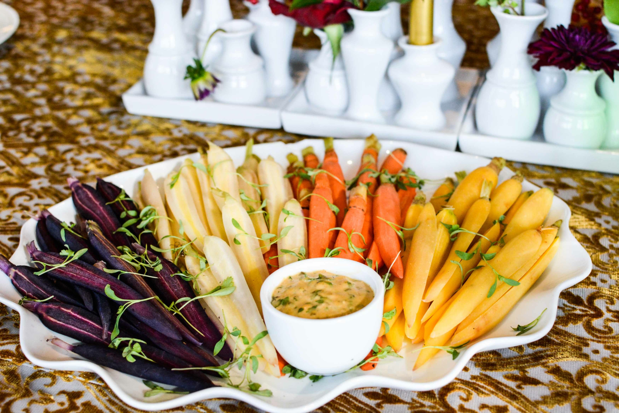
Quick check: width of the small white bud vase at pixel <365, 63>? In centimeters, please. Number only.

4.1

Planning a pinch grasp on the white dipping bowl: how wide is it? In centimeters, please. Number only.

7.6

In the real world which is larger: the small white bud vase at pixel <365, 63> or the white pitcher vase at pixel <512, 80>?

white pitcher vase

would the orange carrot at pixel <386, 229> be more than 0.8cm across

yes

Bigger object, the purple carrot at pixel <135, 366> or the white rectangular tray at pixel <386, 131>? answer pls

white rectangular tray

What's the distance from my viewpoint to the white dipping bowl? In centimeters, please. Number only.

51.6

In terms of depth, which comes first from the camera: the white pitcher vase at pixel <512, 80> or the orange carrot at pixel <386, 229>?

orange carrot

How far from the purple carrot at pixel <135, 366> is the white pitcher vase at pixel <512, 80>? In centimeters, please. Number only.

42.4

